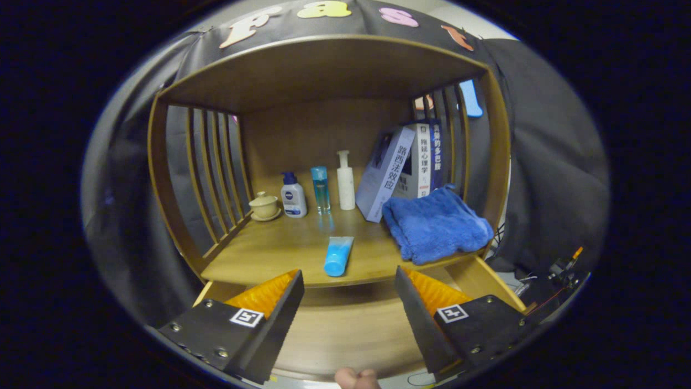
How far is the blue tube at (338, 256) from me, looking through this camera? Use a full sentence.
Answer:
The distance between the lens and the blue tube at (338, 256) is 25.2 centimeters.
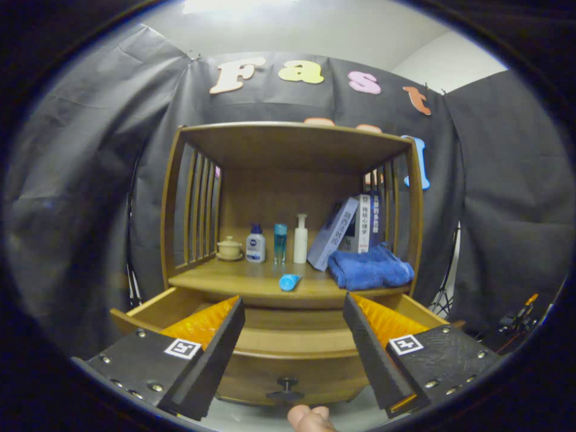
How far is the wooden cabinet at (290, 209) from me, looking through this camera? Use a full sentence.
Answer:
The distance between the lens and the wooden cabinet at (290, 209) is 71.6 centimeters.
